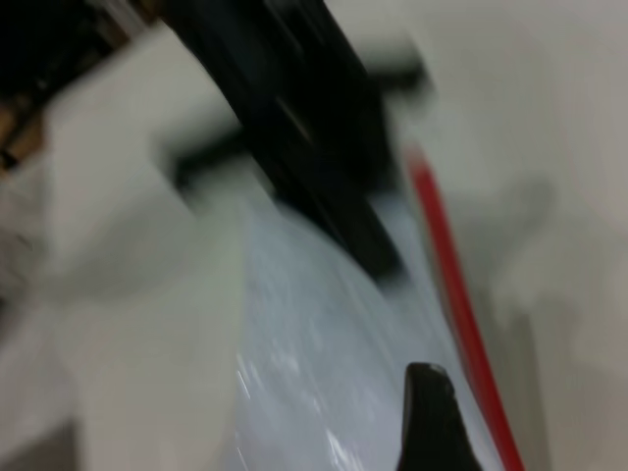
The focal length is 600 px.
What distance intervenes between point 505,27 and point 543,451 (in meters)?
0.348

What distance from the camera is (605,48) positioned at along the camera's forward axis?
446 millimetres

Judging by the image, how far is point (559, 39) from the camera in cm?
47.1

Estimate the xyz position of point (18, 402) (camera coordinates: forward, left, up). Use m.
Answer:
(0.547, 0.264, -0.148)

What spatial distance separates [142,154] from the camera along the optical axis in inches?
26.22

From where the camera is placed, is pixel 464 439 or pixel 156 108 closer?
pixel 464 439

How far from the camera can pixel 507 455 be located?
312 millimetres

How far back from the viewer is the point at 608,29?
0.455 m

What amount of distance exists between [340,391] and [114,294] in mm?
268

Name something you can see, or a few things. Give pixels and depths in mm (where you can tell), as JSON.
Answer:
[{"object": "bag", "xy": [314, 353], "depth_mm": 410}, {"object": "zipper", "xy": [461, 304]}]

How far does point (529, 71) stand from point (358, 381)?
275mm

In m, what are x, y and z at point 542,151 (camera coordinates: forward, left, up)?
(0.421, -0.163, 0.062)

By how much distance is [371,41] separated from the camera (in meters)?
0.566

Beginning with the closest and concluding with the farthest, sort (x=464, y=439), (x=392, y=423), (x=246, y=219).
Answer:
(x=464, y=439), (x=392, y=423), (x=246, y=219)

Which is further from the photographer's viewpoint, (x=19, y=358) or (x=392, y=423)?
(x=19, y=358)

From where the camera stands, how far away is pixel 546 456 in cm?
30.7

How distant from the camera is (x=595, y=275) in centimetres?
34.9

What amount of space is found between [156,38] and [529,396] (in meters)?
0.661
